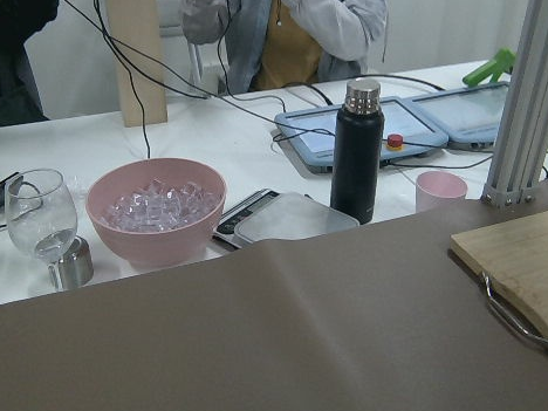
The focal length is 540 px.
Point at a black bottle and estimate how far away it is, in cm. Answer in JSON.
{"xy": [360, 124], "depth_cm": 78.2}
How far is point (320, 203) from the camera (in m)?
0.85
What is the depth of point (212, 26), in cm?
141.5
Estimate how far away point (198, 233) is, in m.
0.72
